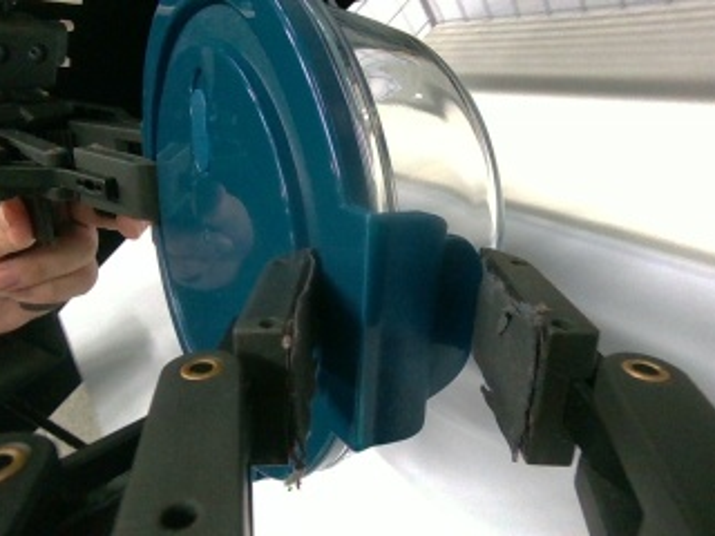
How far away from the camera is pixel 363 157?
0.290 ft

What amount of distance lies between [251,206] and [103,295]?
426 millimetres

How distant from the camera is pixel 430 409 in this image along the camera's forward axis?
0.742 feet

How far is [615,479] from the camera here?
6.4cm

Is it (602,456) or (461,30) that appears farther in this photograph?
(461,30)

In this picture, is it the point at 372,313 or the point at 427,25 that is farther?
the point at 427,25

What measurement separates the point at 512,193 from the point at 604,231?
2.09 inches

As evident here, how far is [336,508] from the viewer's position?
0.221 metres

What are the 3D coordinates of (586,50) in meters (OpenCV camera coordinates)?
(0.138, -0.132, 0.295)

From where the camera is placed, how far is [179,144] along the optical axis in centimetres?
16.9

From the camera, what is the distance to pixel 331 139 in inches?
3.43

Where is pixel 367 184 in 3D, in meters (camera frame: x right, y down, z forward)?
(0.002, -0.015, 0.088)

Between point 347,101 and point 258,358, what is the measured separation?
0.163ft

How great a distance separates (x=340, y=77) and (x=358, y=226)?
0.029 metres

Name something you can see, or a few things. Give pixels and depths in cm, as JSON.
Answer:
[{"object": "teal lid", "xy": [242, 168], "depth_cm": 12.2}]

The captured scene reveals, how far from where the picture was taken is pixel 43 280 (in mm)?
248

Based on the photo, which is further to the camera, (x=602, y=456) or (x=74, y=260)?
(x=74, y=260)

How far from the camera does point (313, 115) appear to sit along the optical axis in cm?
8.9
